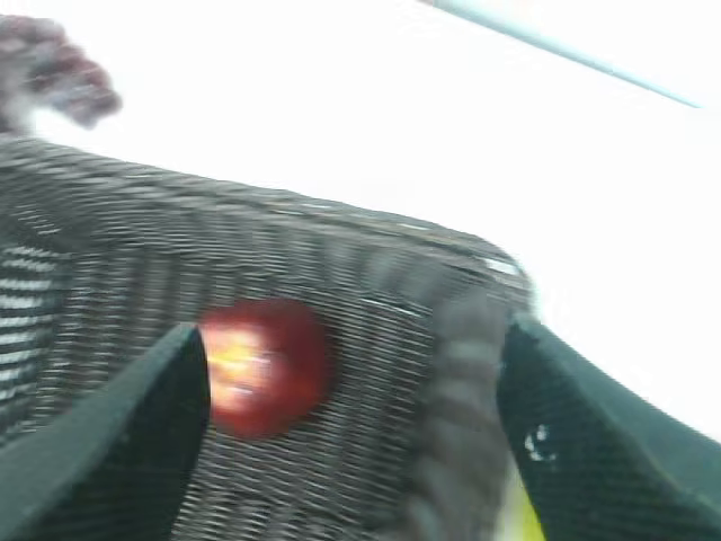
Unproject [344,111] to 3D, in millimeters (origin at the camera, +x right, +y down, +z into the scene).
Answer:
(-10, -70, 279)

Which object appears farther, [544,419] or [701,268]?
[701,268]

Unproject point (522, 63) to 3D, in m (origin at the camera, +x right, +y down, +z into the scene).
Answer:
(0.078, -0.091, 0.272)

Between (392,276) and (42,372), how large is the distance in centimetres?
19.8

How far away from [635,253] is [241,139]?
199 millimetres

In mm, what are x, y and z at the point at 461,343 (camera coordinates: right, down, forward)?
(47, 44, 263)

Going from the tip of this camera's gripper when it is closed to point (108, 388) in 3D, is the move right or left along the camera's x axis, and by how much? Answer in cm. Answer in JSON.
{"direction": "left", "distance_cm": 4.0}

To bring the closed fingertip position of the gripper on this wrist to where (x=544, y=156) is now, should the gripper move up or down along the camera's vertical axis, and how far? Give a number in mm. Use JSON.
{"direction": "up", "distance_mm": 71}

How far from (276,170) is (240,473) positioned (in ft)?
0.505

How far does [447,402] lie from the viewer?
0.264m

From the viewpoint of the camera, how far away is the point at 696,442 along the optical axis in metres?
0.075

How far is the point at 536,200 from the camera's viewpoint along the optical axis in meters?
0.268

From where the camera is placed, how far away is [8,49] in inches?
12.14

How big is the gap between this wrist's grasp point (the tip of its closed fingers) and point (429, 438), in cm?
16.5

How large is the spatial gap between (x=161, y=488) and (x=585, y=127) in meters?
0.244

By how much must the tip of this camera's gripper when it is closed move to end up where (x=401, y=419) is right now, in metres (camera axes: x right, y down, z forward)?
(0.020, 0.058, 0.152)

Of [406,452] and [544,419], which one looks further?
[406,452]

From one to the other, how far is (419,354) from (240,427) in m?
0.094

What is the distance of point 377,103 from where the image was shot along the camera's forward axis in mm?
278

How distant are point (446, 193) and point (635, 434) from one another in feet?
0.664

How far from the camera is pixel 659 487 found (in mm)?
66

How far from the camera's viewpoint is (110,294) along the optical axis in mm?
296

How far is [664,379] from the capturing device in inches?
10.03

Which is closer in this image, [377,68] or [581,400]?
[581,400]

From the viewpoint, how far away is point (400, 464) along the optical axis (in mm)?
273
